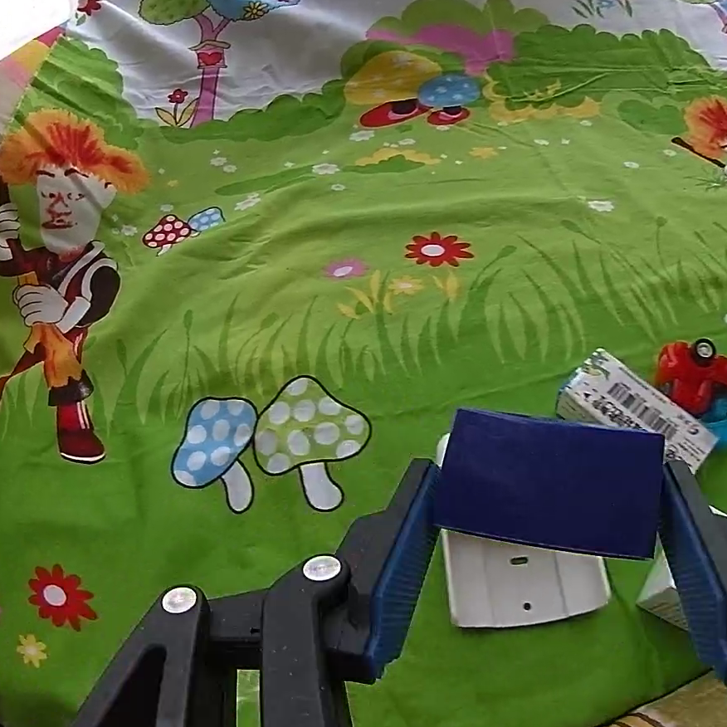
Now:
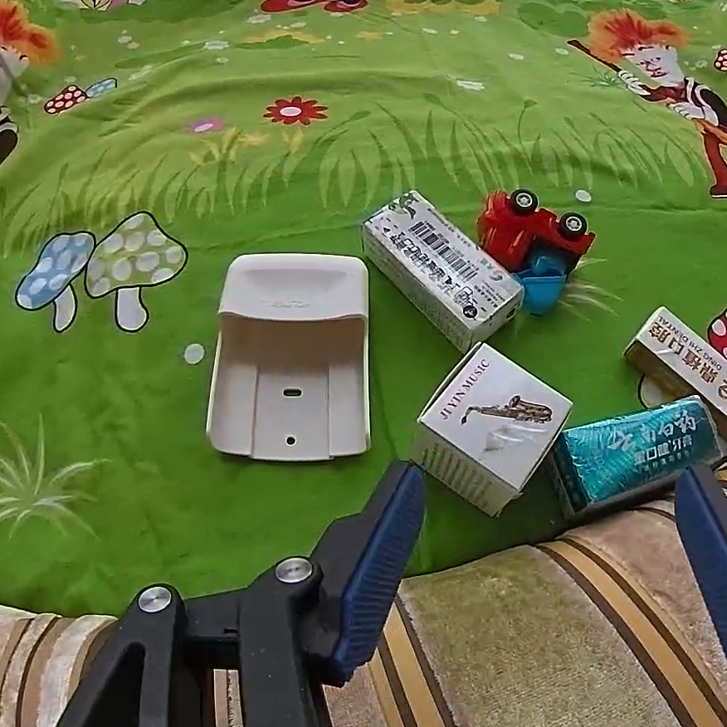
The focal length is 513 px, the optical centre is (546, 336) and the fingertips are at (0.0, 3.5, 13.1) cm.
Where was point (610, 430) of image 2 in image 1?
out of view
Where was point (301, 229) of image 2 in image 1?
[487, 389]
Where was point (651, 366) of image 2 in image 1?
out of view
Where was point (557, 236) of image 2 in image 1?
out of view
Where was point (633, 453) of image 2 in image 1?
out of view
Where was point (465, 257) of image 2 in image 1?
[664, 415]
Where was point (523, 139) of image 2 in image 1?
[666, 264]
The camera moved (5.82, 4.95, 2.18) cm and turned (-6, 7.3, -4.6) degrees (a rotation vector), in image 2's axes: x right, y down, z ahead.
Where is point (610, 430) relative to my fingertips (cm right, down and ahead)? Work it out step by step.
Match in image 1: out of view, so can't triangulate
Depth ≈ 19.7 cm
Right of the camera = (x - centre x) · depth / focal length = (610 - 546) · 19.7 / 513 = 2.5 cm
Down from the camera = (y - centre y) · depth / focal length = (430 - 336) · 19.7 / 513 = 3.6 cm
Offset = (right, down, depth) - fingertips = (2.5, 3.6, 19.7) - (0.0, 3.5, 13.1) = (2.5, 0.1, 6.6) cm
If I closed now, would that point be between the fingertips? no
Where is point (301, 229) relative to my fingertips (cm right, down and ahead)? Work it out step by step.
Match in image 1: (487, 389)
Lens distortion: too large to triangulate
Depth ≈ 22.9 cm
Right of the camera ≈ -12.1 cm
Down from the camera ≈ -5.3 cm
Offset = (right, down, depth) - fingertips = (-12.1, -5.3, 22.9) - (0.0, 3.5, 13.1) = (-12.1, -8.8, 9.8) cm
If I closed now, would that point be between the fingertips? no
